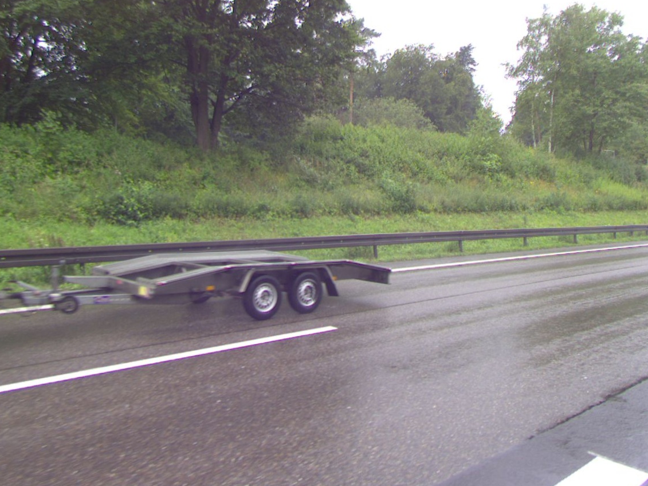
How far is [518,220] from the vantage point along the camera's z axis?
23.9 meters

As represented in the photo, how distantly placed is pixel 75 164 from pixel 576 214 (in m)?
23.0

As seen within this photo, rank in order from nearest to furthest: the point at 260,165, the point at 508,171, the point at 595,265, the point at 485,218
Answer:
the point at 595,265 < the point at 260,165 < the point at 485,218 < the point at 508,171

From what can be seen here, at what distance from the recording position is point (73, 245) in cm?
1026

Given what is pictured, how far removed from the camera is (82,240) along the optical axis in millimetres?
10679

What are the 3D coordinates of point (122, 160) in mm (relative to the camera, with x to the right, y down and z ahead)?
(-6031, -2384, 16763)

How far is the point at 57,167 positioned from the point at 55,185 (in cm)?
290

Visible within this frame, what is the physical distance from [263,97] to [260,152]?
317 cm

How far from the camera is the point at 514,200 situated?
2610 centimetres

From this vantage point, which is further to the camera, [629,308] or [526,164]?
[526,164]

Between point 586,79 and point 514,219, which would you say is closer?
point 514,219

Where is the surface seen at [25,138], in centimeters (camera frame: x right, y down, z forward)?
(-861, -289, 1599)

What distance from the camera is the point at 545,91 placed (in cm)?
3798

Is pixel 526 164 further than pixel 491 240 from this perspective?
Yes

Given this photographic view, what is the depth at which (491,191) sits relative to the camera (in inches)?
990

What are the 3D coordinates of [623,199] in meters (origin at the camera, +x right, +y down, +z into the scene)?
(17.42, -2.50, 33.63)

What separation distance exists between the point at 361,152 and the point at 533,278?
14.0m

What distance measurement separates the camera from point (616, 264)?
48.6 feet

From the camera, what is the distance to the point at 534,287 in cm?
1048

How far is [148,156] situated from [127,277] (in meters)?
11.2

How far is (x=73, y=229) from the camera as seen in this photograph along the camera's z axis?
12766 millimetres

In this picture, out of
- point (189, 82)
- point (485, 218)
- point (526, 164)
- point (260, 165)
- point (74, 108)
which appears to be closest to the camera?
point (189, 82)

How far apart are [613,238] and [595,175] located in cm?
1310
